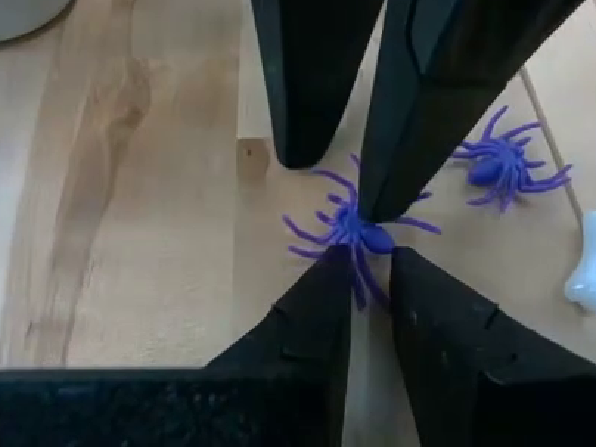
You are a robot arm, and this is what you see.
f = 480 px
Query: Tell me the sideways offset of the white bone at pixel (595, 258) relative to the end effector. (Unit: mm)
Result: right by 52 mm
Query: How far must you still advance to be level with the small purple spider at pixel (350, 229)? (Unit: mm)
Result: ~8 mm
